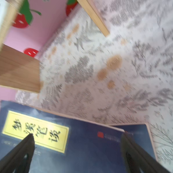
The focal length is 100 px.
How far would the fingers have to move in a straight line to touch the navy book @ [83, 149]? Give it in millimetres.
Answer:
around 41 millimetres
